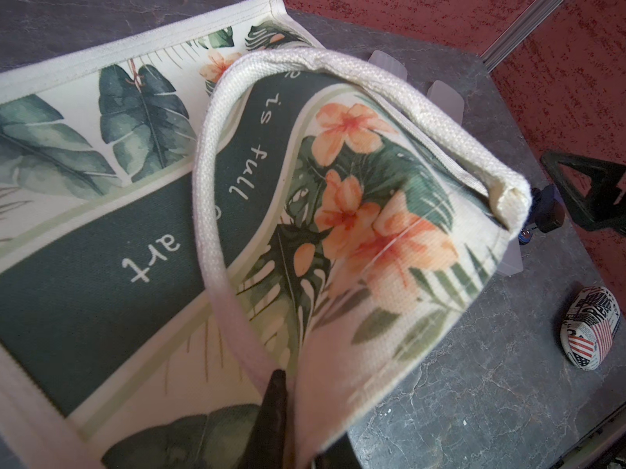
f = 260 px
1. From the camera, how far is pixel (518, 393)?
I'd say 36.1 cm.
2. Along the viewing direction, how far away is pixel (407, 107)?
Estimated at 12.5 cm.
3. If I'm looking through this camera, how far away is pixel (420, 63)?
Depth: 56.7 cm.
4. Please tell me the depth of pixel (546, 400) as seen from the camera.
37.6 cm.
